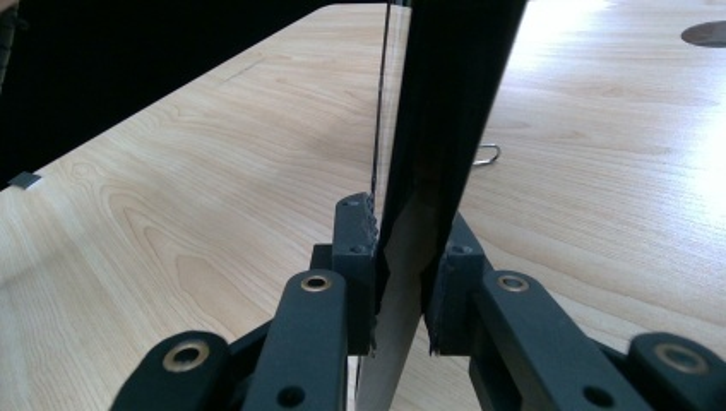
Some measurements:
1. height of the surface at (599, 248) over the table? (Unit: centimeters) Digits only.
0.0
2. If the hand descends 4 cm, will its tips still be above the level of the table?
yep
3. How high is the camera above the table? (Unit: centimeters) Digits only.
16.5
